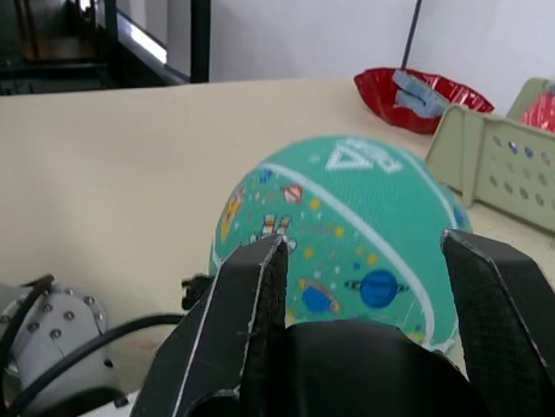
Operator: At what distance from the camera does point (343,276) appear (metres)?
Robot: Maybe 0.231 metres.
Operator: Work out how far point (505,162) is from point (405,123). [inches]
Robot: It comes to 9.4 inches.
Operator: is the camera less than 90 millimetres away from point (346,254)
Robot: no
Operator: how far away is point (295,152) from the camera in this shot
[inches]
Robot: That's 11.4 inches.
